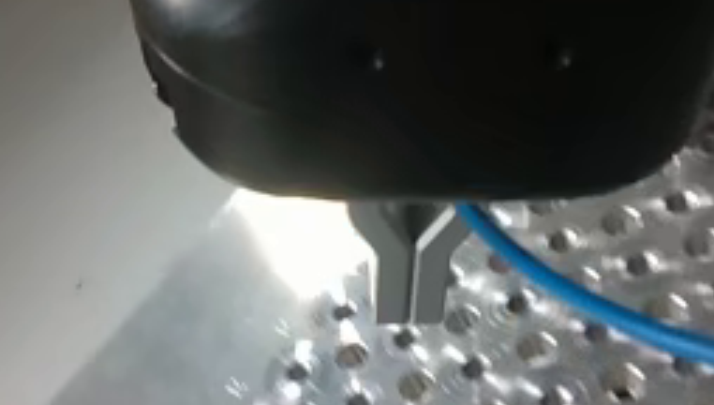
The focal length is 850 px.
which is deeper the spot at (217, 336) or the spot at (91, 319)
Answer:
The spot at (91, 319).
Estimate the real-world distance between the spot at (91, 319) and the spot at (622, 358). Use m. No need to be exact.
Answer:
About 1.16 meters.
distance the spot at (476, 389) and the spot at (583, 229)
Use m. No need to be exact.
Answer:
About 0.05 meters.
